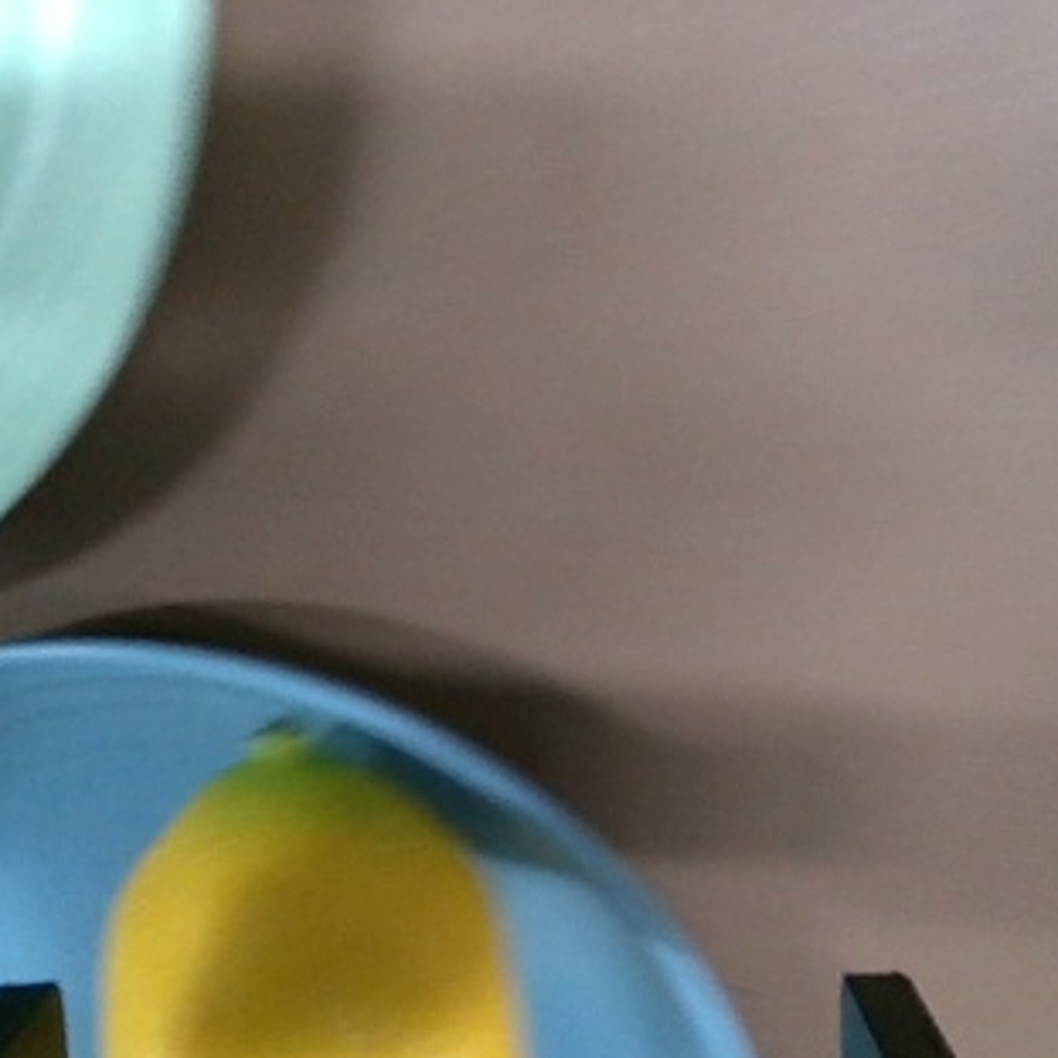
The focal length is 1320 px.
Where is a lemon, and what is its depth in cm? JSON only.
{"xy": [314, 1039], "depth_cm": 16.6}
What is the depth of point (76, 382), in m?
0.175
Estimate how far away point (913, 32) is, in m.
0.175
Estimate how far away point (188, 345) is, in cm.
20.0
